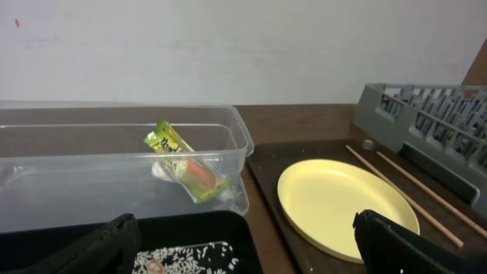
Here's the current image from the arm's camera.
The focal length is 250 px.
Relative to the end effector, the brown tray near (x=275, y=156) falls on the right.
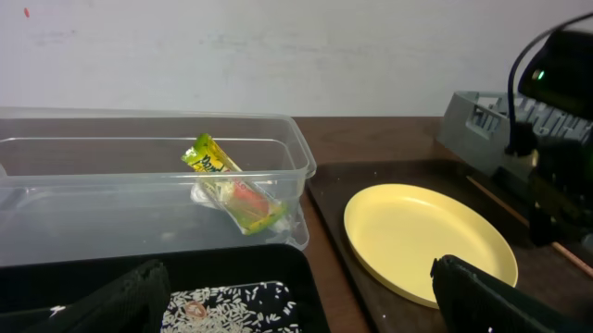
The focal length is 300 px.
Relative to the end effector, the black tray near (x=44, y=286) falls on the left.
